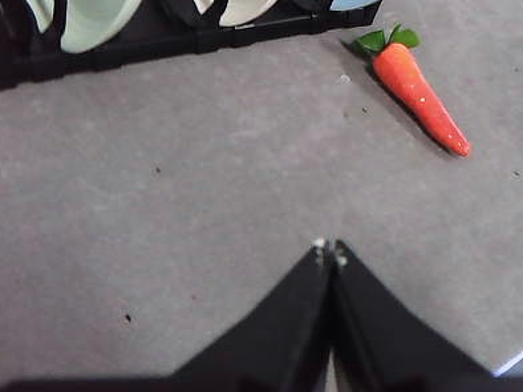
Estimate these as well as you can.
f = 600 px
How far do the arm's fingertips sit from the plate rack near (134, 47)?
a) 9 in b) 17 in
b) 17 in
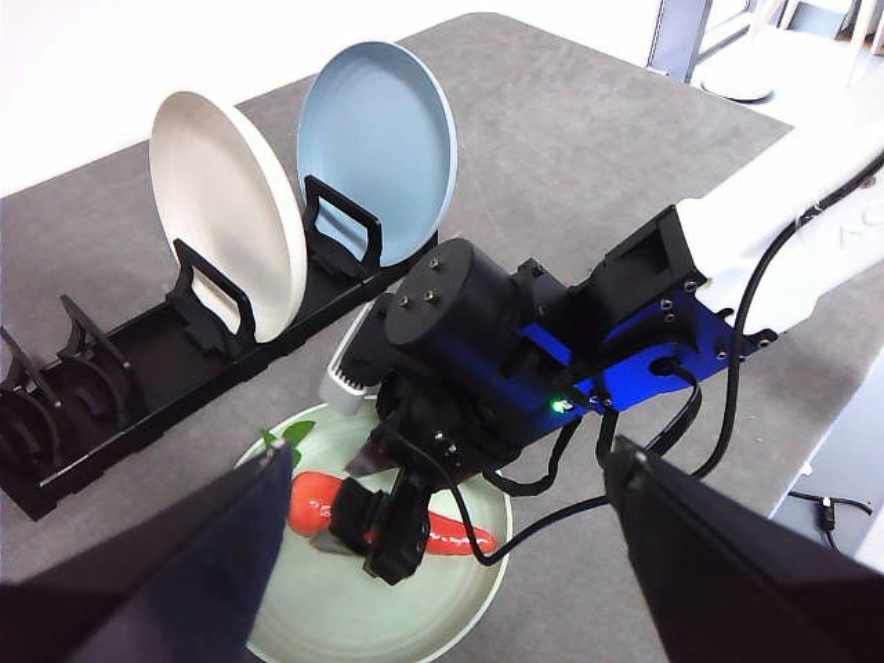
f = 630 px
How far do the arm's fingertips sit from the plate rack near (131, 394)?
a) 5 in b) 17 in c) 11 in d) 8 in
b) 17 in
